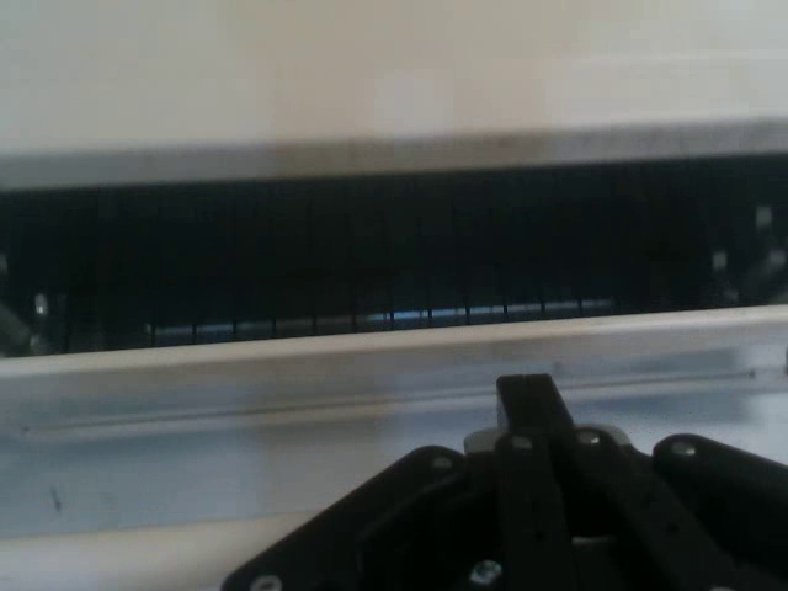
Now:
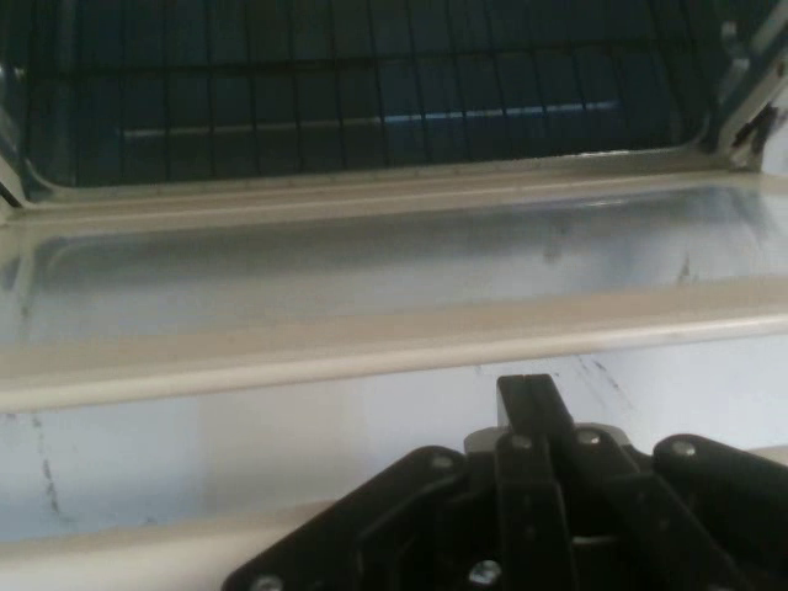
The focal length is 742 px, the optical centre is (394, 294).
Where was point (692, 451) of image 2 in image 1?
on the gripper
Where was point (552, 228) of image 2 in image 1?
hidden
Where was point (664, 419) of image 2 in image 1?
out of view
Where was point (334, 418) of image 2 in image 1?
out of view
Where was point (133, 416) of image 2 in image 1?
out of view
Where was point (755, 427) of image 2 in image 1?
out of view
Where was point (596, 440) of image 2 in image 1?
on the gripper
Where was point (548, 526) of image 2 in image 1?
on the gripper
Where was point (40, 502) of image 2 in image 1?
out of view
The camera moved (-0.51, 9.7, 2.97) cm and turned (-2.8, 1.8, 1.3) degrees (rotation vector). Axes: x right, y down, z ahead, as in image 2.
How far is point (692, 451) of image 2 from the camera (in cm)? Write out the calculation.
Match in image 1: it moves with the camera, so can't triangulate
Depth ≈ 13.5 cm
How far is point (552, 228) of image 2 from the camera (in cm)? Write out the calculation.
Match in image 1: hidden, so can't triangulate
Depth ≈ 43.7 cm
